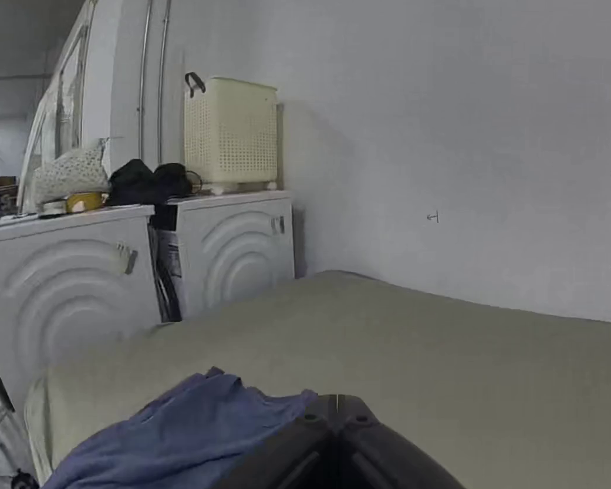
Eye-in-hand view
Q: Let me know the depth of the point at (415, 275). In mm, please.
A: 1224 millimeters
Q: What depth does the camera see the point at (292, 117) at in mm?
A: 1523 millimeters
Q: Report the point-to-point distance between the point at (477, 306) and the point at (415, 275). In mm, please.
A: 304 millimeters
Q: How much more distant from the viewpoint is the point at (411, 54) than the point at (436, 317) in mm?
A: 191 millimeters
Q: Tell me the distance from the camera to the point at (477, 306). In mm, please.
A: 959 millimeters
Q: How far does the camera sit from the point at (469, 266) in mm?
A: 1076 millimeters
